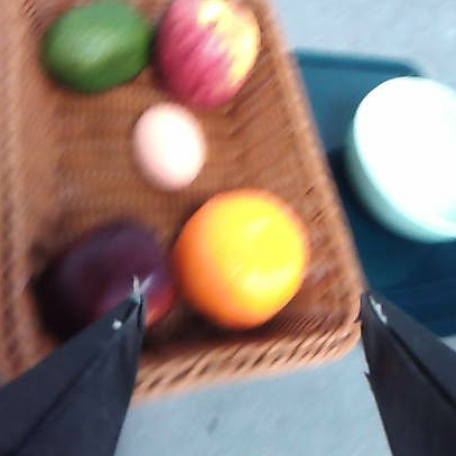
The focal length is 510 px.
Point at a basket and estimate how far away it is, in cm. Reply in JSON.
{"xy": [18, 86], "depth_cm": 29.0}
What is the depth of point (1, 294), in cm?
23.3
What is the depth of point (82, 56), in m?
0.325
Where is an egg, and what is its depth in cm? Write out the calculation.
Pixel: (168, 146)
Opposite edges: (159, 105), (179, 188)
Size in the image = sqrt((179 - 159)**2 + (188 - 105)**2) = 85 px
True size ~ 5.8 cm
Distance from the camera = focal length * true size / size in the image = 510 * 5.8 / 85 = 34.8 cm
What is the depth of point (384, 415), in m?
0.110
